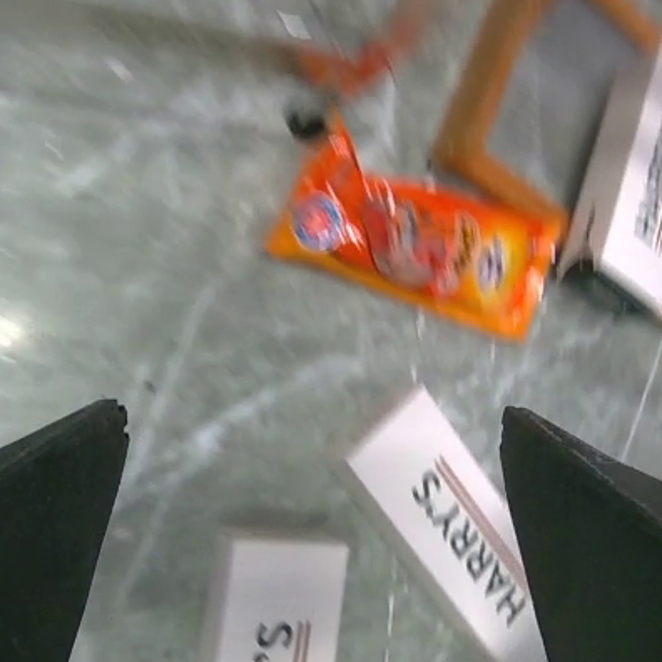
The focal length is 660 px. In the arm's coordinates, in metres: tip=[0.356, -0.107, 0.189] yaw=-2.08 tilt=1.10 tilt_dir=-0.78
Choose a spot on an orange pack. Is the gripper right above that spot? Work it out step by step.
Orange pack: at (463, 258)
Where the gripper would land: (151, 428)
Error right in the picture ~ 0.154 m
Error up in the picture ~ 0.093 m
Picture right, in the arm's axes = (cos(yaw), sin(yaw)) = (cos(-2.08), sin(-2.08)) = (-0.487, -0.873)
Picture up, in the arm's axes = (-sin(yaw), cos(yaw)) = (0.873, -0.487)
Move = error right * picture right + error up * picture up = 0.154 * (-0.487, -0.873) + 0.093 * (0.873, -0.487) = (0.006, -0.180) m
Target = tip + move = (0.356, -0.107) + (0.006, -0.180) = (0.362, -0.287) m
Distance to move = sqrt(0.006**2 + (-0.180)**2) = 0.180 m
Lined up (within 0.02 m)? 0.180 >= 0.02, so no
